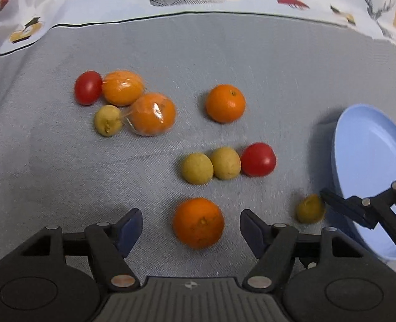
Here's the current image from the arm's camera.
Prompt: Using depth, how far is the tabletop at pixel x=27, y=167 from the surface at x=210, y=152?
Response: 179 mm

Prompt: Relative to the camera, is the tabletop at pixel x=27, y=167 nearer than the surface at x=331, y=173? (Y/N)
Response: Y

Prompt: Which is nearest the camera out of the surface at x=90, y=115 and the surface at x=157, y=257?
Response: the surface at x=157, y=257

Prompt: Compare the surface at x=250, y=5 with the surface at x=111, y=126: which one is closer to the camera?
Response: the surface at x=111, y=126

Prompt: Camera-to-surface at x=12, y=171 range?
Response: 173 mm

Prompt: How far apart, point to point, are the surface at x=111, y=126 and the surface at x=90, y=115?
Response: 37 mm

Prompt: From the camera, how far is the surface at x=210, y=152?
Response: 218 mm

